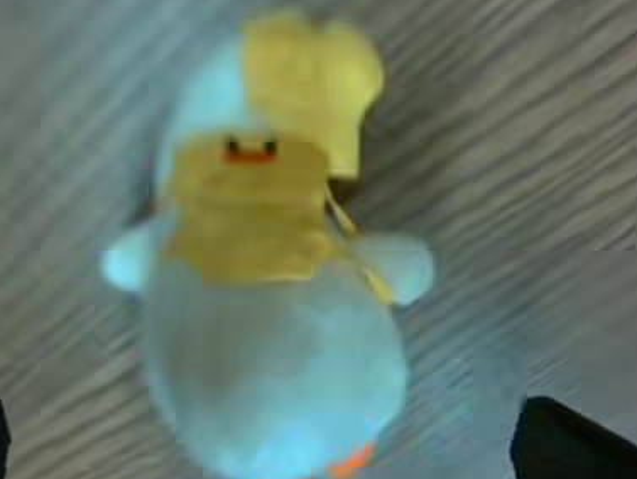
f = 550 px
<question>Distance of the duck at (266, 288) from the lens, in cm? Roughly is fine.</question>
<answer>Roughly 14 cm.</answer>
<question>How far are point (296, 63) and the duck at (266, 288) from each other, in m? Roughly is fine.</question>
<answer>Roughly 0.06 m.</answer>
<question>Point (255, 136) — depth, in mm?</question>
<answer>Roughly 152 mm.</answer>
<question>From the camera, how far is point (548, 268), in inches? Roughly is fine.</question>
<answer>Roughly 8 in.</answer>
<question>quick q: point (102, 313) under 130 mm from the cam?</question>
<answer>No.</answer>
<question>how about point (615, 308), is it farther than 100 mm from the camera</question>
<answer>Yes.</answer>
